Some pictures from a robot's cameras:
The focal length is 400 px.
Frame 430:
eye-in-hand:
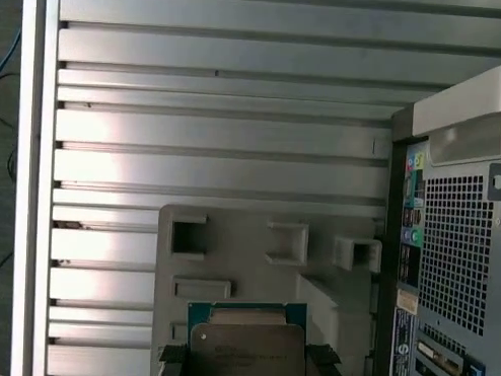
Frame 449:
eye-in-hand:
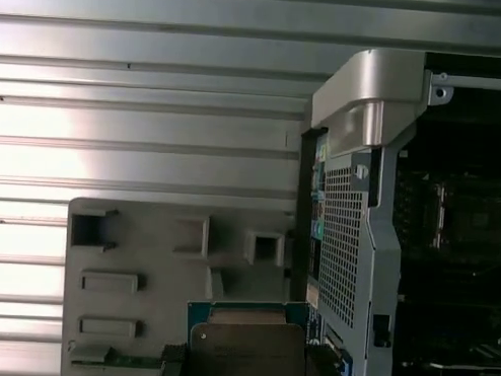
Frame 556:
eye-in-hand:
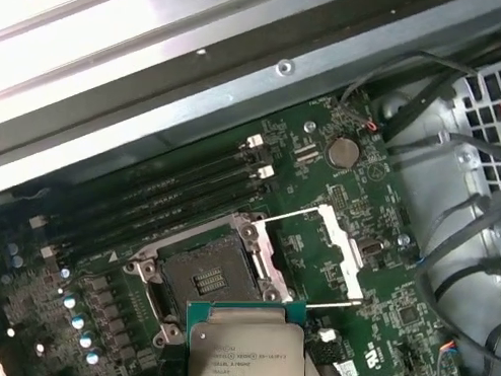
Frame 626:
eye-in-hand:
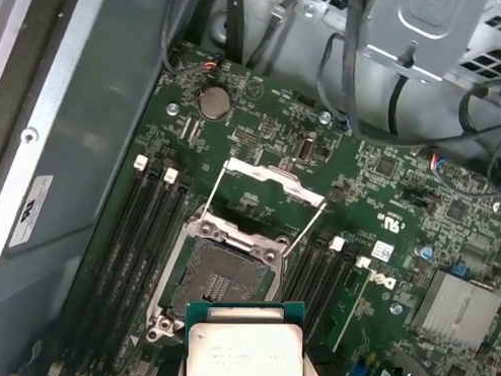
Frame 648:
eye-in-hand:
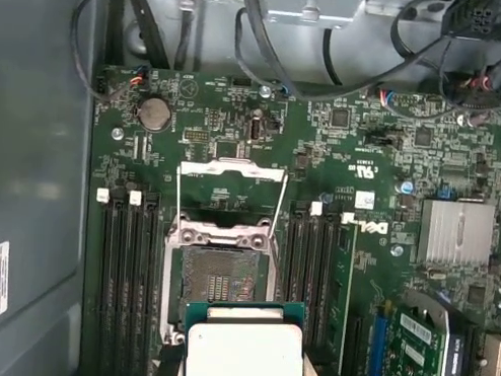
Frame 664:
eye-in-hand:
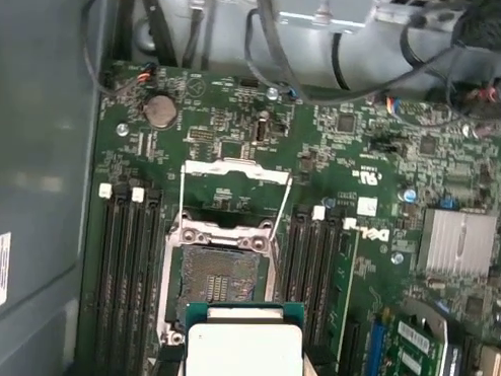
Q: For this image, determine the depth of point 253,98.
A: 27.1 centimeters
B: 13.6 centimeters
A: A
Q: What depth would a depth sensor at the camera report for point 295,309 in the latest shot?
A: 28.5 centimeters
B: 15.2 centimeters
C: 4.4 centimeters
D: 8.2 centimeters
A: B
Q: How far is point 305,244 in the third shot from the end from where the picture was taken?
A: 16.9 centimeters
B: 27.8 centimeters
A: B
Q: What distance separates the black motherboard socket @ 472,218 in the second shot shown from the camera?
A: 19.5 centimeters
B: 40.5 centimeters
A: B
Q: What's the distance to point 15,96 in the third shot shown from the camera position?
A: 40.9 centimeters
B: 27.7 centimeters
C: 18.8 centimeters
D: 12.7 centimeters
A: B
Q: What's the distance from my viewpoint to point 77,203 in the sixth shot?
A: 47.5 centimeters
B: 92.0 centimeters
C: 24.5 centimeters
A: C
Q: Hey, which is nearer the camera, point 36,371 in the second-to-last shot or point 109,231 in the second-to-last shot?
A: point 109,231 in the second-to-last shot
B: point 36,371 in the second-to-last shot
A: B
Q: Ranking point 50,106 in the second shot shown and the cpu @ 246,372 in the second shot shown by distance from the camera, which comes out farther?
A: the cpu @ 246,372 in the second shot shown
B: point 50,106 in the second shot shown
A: B
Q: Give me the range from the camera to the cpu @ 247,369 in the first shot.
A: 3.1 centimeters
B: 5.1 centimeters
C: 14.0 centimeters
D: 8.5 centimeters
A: C
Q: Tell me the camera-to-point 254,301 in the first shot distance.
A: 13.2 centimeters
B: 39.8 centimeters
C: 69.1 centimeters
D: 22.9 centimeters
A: B
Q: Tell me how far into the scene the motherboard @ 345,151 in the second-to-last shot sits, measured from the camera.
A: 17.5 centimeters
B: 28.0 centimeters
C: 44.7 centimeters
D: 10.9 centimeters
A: B
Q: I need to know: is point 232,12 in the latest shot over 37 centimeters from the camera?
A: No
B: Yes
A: A
